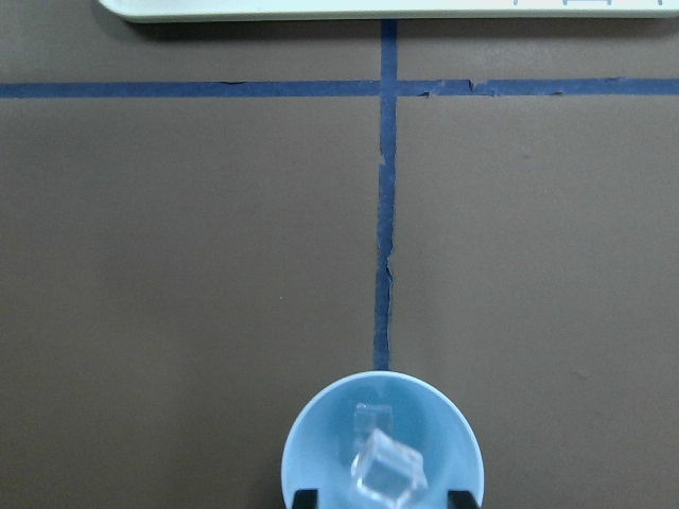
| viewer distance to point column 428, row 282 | 0.278 m |
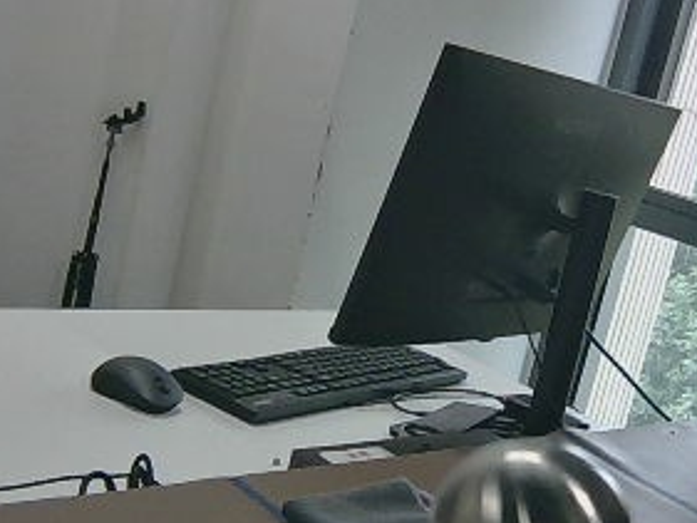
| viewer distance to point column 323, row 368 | 1.483 m |
